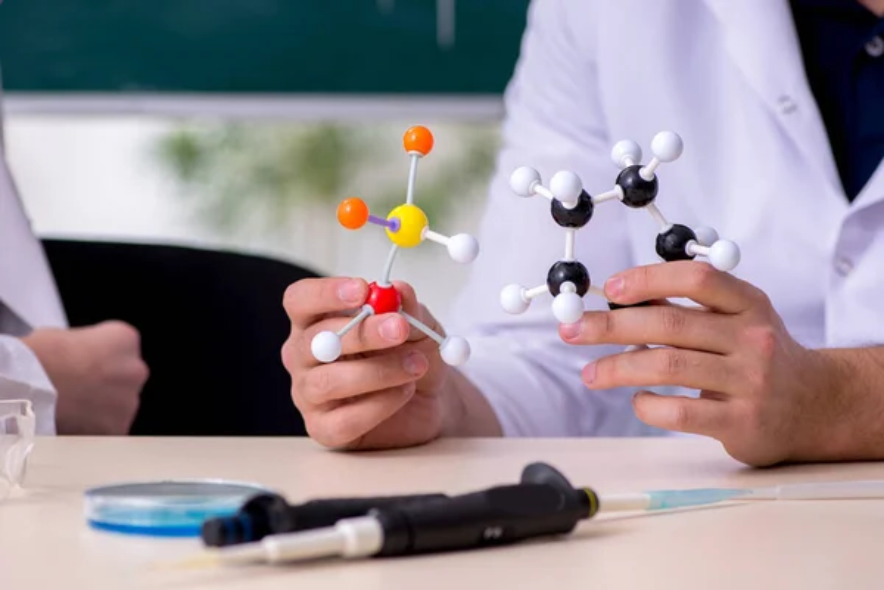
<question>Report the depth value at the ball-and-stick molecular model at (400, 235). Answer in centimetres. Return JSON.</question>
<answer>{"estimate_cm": 119.1}</answer>
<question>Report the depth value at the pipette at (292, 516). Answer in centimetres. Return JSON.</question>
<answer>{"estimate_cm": 92.4}</answer>
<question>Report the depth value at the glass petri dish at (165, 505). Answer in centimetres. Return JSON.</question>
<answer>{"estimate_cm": 98.3}</answer>
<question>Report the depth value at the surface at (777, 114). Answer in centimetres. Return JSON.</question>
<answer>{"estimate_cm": 169.4}</answer>
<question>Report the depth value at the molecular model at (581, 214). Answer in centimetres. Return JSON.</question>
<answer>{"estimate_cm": 114.4}</answer>
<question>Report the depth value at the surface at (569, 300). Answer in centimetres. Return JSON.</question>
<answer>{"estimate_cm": 115.0}</answer>
